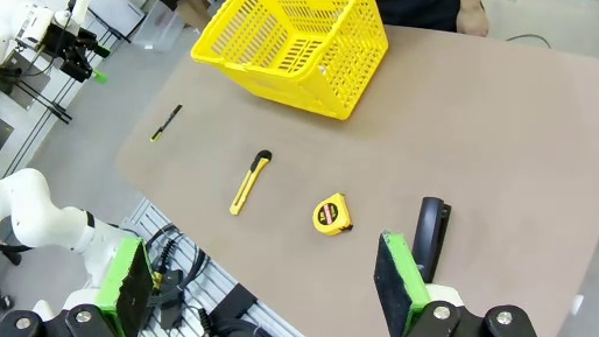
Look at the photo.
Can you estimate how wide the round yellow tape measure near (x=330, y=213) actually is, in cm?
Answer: 6.2 centimeters
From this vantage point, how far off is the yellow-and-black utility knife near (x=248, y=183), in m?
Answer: 0.832 meters
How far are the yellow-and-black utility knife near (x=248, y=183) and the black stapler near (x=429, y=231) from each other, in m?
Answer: 0.398 meters
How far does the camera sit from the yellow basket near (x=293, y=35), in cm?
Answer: 100.3 centimeters
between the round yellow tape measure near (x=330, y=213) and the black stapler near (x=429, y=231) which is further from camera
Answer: the round yellow tape measure
